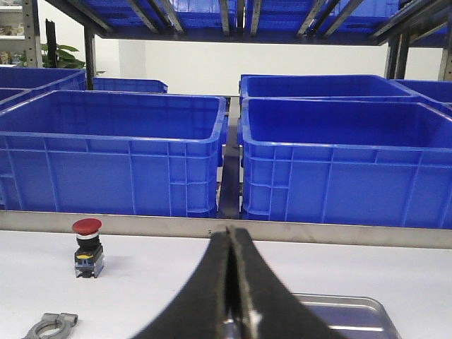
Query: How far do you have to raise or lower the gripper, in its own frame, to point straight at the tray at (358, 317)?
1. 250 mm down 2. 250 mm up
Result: 1
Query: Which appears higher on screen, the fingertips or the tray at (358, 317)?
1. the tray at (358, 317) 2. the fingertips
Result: 2
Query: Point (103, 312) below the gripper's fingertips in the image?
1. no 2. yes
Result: 2
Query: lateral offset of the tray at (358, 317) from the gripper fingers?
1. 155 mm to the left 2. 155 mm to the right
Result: 2
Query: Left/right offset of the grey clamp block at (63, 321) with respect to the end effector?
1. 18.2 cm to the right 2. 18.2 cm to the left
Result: 2
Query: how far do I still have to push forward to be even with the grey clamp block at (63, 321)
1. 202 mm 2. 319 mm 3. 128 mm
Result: 1
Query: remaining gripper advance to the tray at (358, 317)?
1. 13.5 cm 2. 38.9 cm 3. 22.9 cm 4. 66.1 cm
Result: 3
